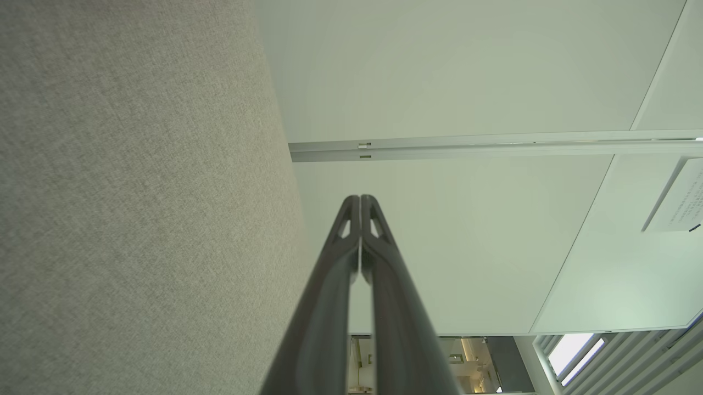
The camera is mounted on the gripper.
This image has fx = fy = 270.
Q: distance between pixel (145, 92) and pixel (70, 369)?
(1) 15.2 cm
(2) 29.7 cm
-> 1
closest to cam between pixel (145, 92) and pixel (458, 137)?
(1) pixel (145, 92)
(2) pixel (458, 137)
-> 1
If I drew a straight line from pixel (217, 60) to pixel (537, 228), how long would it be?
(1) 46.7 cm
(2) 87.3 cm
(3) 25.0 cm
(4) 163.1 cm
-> 2
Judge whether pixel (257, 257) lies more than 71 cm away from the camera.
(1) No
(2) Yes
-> 1
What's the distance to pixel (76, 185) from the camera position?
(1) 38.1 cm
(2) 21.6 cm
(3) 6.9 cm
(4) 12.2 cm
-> 4
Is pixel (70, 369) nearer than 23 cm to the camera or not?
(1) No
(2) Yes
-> 2
